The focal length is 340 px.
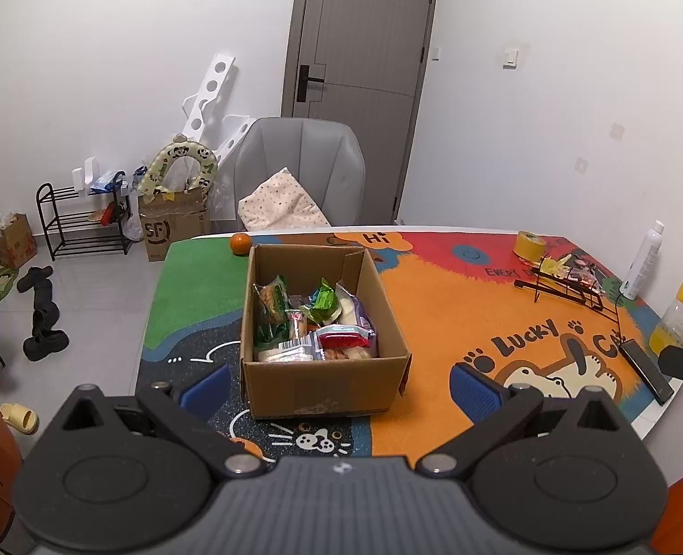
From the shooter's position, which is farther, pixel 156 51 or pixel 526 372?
pixel 156 51

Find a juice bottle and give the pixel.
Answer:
(680, 309)

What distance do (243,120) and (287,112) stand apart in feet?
0.897

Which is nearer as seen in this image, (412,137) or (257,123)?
(257,123)

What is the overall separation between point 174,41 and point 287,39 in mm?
667

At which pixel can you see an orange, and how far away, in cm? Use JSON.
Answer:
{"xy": [240, 244], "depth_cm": 59.3}

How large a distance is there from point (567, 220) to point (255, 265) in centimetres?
112.7

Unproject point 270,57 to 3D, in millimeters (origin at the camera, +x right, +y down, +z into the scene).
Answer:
(-413, -1286, 1623)

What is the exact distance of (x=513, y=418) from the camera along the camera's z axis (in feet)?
0.240

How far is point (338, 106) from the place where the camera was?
1.906 meters

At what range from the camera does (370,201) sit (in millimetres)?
2346

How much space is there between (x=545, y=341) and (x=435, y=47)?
6.527 feet

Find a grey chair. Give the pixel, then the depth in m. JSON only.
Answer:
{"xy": [300, 174], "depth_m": 1.219}

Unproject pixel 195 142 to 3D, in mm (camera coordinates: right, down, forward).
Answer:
(-727, -676, 1465)

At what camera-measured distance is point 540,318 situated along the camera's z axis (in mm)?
555

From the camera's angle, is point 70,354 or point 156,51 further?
point 156,51

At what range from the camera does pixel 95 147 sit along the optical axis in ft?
5.105

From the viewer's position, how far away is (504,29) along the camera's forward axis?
44.07 inches

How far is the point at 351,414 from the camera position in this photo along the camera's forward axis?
342mm

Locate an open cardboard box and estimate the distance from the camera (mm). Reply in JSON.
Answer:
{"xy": [327, 381], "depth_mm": 296}

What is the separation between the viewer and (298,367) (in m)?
0.281
